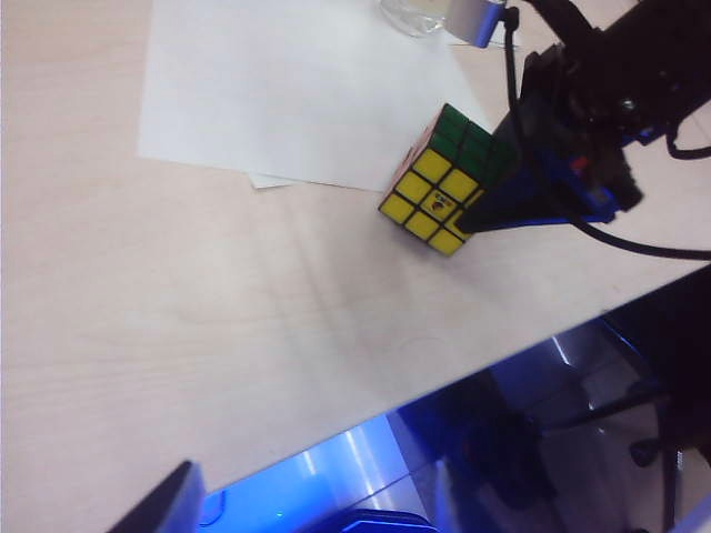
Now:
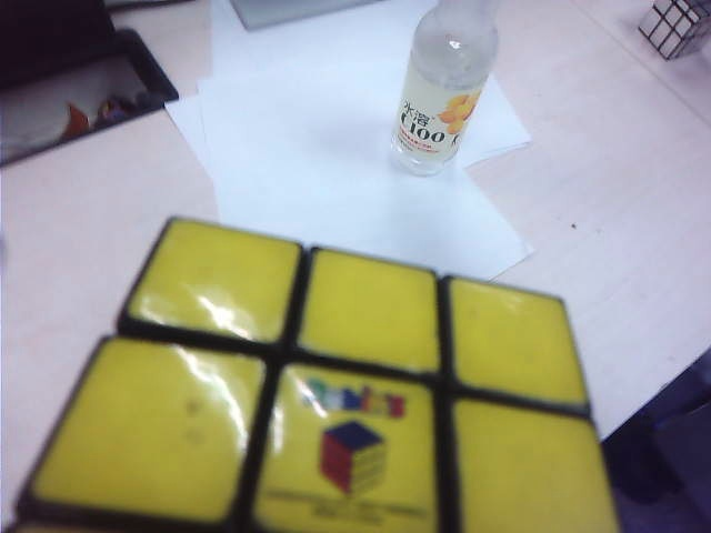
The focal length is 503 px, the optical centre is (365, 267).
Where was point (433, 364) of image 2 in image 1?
moved
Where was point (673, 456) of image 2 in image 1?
[548, 466]
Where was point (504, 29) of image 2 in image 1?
out of view
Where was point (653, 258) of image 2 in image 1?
hidden
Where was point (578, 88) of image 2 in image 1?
hidden
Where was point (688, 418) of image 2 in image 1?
[569, 433]
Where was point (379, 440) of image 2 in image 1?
moved
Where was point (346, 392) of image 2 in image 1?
moved
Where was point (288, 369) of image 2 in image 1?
moved
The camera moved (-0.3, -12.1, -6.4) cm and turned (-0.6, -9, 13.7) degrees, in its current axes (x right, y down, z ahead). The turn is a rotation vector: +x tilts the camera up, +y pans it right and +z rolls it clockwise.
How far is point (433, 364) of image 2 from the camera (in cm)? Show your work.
In image 1: it moved, so can't triangulate
Depth by eye ≈ 6.0 cm
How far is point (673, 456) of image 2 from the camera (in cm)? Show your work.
In image 1: (548, 466)
Lens distortion: small
Corrected for the turn = (548, 466) rotated by (0.6, 9, -13.7) degrees = (688, 413)
Parallax in y = 413 − 456 = -43 px
Pixels from centre = 413 − 267 = 146 px
Depth = (focal length × move down − pixels from centre × move ahead) / parallax = (503 × (-12.1) − 146 × (-6.4)) / (-43) = (-6086.3 − (-934.4)) / (-43) = -5151.9 / (-43) = 119.8 cm
